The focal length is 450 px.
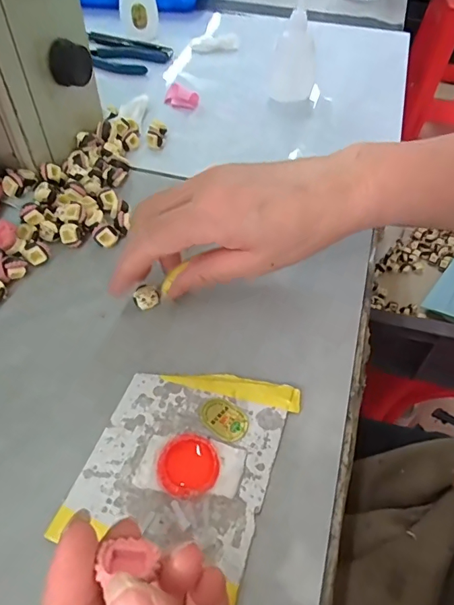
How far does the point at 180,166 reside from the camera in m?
0.390

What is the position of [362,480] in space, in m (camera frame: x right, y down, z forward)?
(0.106, 0.139, 0.348)

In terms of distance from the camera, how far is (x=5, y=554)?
0.652 ft

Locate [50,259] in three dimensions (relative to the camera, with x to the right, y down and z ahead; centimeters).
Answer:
(-12.5, -3.1, 31.8)

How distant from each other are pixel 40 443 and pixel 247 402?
111mm

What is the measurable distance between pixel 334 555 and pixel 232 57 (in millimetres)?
533

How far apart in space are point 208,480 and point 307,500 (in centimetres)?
5.0

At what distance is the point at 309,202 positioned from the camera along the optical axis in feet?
0.789

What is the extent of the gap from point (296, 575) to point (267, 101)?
0.424 meters

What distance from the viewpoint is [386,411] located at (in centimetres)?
77.8

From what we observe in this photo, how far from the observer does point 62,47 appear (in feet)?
1.081

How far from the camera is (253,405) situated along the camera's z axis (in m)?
0.246

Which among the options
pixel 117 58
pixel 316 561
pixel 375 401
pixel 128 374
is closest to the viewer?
pixel 316 561

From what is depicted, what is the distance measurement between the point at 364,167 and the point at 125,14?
458mm

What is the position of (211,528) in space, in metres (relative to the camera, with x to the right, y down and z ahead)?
(-0.007, 0.105, 0.207)

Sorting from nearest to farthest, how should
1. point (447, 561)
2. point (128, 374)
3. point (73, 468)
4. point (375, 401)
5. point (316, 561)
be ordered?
1. point (316, 561)
2. point (73, 468)
3. point (128, 374)
4. point (447, 561)
5. point (375, 401)

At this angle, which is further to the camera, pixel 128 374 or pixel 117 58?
pixel 117 58

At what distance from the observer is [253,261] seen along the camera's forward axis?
0.255m

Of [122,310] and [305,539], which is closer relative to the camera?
[305,539]

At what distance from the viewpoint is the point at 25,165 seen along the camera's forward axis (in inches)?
13.50

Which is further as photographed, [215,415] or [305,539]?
[215,415]

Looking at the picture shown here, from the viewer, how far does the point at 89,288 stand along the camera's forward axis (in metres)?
0.301

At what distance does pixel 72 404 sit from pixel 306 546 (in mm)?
140
